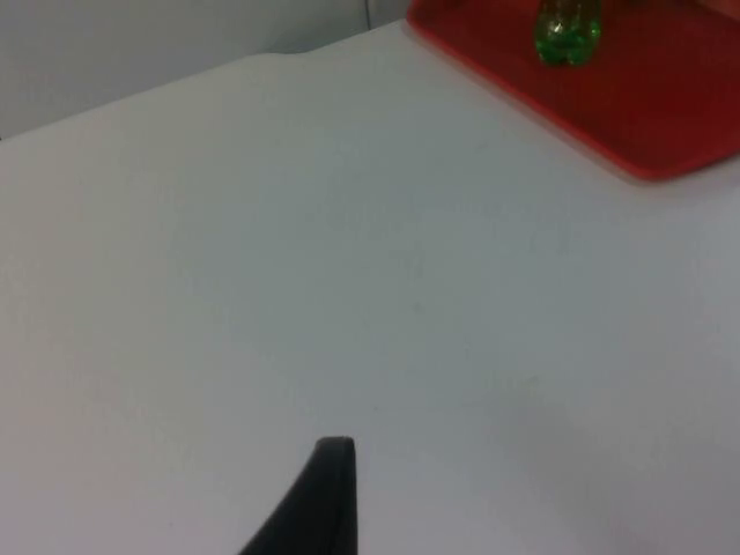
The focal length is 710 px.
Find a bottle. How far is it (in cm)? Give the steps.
Position in the image: (569, 23)
Edges: (534, 32), (600, 32)
Span in pixels = 600 - 534 = 66 px
True span ≈ 6.0 cm
Depth = focal length · true span / span in pixels = 710 · 6.0 / 66 = 64.5 cm
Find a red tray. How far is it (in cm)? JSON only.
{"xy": [653, 103], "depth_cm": 62.4}
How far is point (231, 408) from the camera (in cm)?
46.3
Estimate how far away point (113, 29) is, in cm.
66.3
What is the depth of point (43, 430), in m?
0.465
